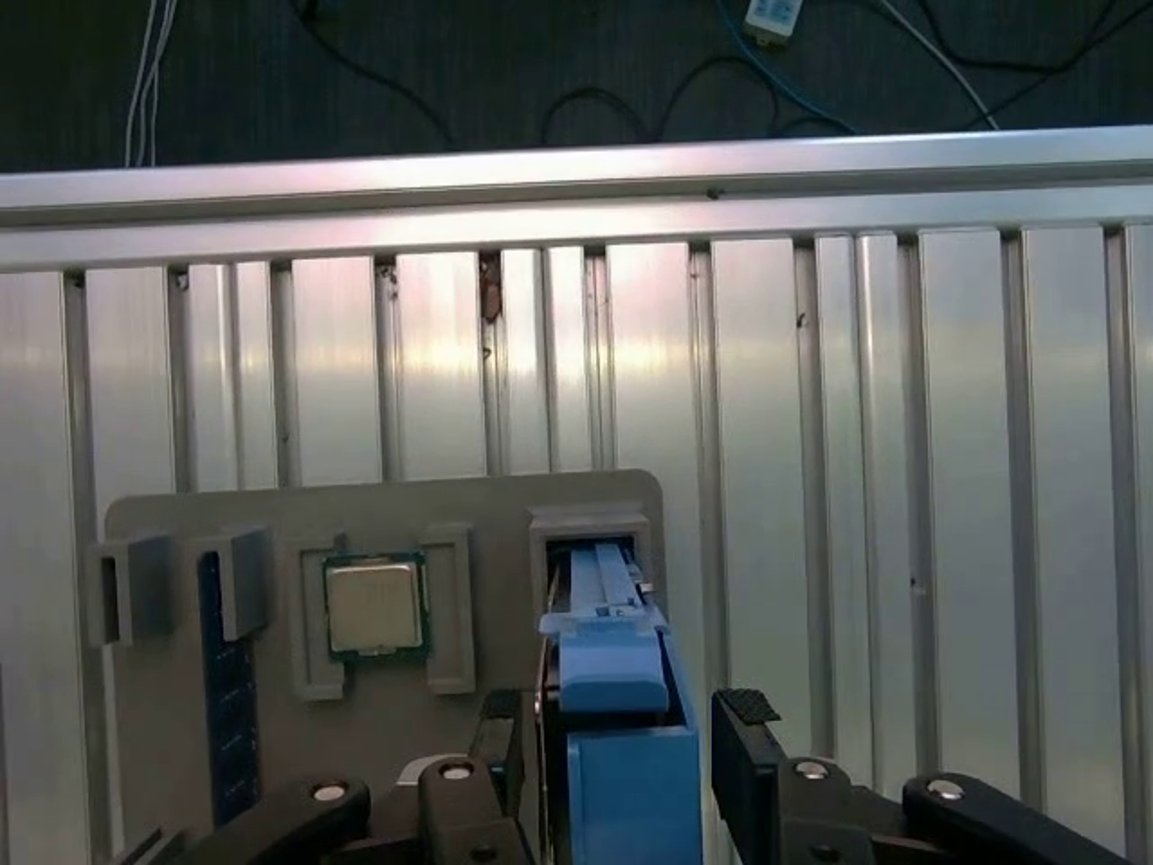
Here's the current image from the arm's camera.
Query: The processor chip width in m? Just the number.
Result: 0.033
